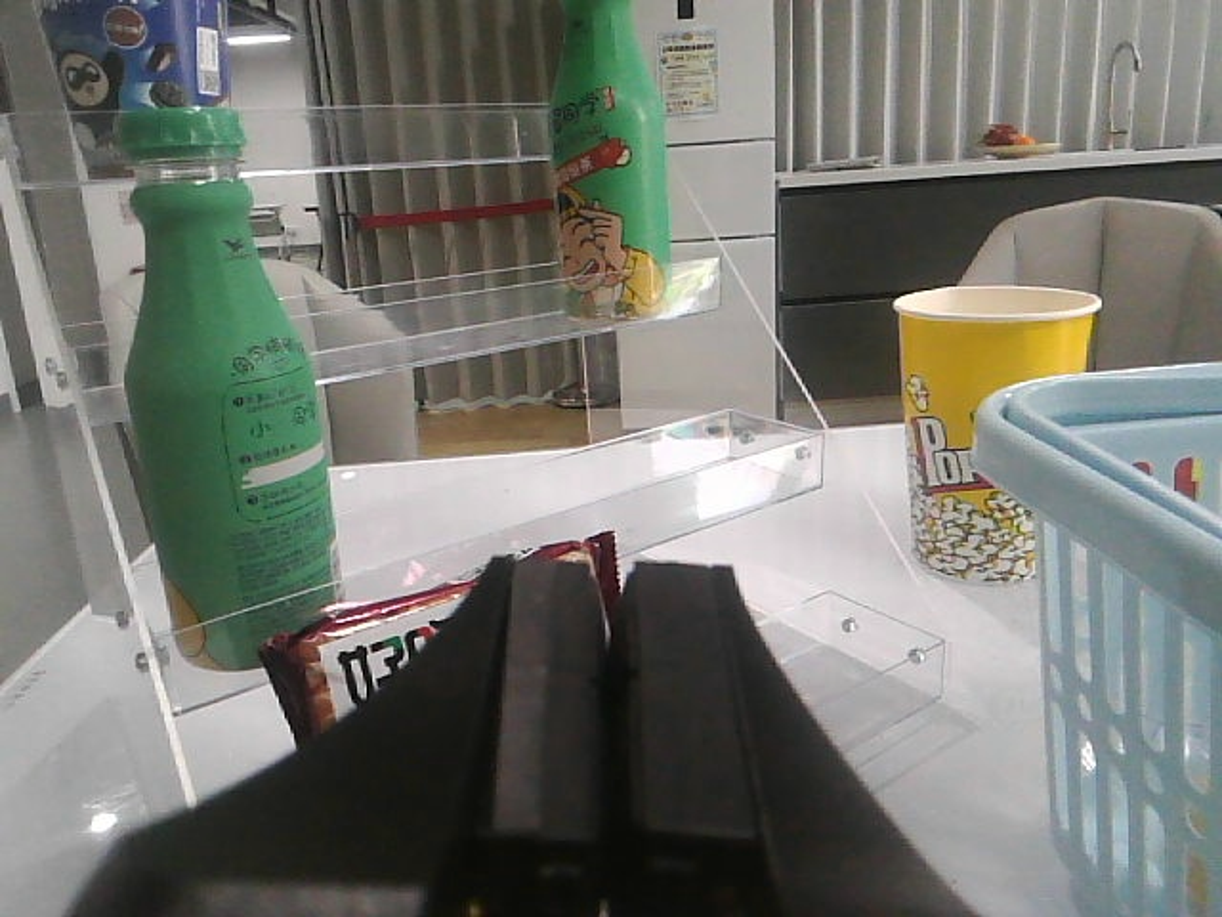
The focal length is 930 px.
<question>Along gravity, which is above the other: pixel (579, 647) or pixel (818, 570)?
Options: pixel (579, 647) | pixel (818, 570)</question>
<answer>pixel (579, 647)</answer>
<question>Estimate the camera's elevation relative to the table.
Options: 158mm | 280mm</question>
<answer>280mm</answer>
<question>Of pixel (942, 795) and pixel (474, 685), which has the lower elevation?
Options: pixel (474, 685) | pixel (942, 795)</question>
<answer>pixel (942, 795)</answer>
